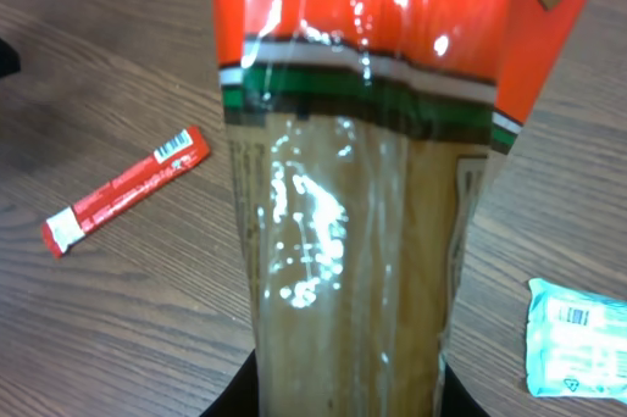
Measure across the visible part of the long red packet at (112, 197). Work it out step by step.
Physical size: about 16.0 cm
Opposite edges: (45, 243), (202, 138)
Apparent size = sqrt((202 - 45)^2 + (243 - 138)^2) = 189 px
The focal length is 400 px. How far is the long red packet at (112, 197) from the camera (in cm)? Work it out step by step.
Distance = focal length * physical size / apparent size = 400 * 16.0 / 189 = 33.9 cm
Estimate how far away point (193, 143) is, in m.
0.338
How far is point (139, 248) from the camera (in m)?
0.331
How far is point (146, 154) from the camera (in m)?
0.348
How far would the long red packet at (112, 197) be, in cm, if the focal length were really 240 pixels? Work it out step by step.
Distance = focal length * physical size / apparent size = 240 * 16.0 / 189 = 20.3 cm
